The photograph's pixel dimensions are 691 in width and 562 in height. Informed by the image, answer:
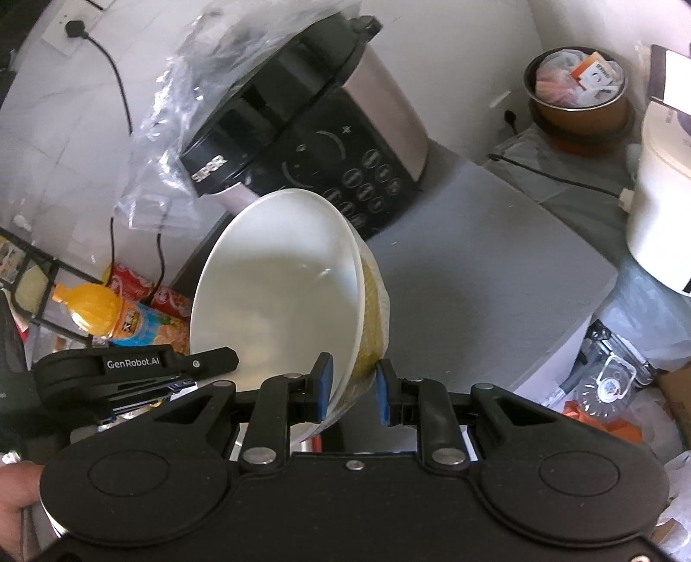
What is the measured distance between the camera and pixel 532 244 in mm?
272

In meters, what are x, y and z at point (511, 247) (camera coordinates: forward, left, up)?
(0.285, -0.152, 0.038)

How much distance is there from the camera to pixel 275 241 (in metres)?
0.197

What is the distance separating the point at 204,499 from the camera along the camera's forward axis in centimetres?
4.1

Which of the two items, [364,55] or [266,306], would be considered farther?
[364,55]

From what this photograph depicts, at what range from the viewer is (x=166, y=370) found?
146mm

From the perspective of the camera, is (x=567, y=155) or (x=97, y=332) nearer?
(x=97, y=332)

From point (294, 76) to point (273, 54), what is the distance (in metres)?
0.027

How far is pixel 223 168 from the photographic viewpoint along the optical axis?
242 millimetres

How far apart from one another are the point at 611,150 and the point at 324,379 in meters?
0.689

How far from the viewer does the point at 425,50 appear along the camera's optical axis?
50.8 cm

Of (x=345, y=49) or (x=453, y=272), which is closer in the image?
(x=345, y=49)

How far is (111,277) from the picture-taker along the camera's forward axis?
18.10 inches

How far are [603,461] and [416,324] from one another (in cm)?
26.9

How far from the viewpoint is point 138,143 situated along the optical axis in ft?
0.880

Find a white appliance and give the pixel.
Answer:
(666, 215)

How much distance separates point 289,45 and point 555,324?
31.9 centimetres

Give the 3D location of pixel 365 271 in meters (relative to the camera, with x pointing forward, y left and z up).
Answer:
(0.131, -0.004, 0.006)
